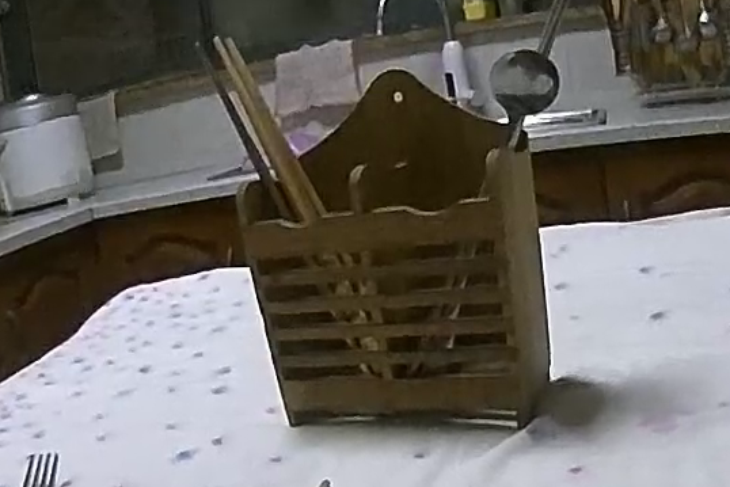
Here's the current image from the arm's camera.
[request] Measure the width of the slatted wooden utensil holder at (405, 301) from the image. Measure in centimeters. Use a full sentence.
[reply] The real width of the slatted wooden utensil holder at (405, 301) is roughly 15.4 cm.
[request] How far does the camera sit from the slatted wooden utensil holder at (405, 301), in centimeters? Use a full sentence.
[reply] The depth of the slatted wooden utensil holder at (405, 301) is 42.1 cm.
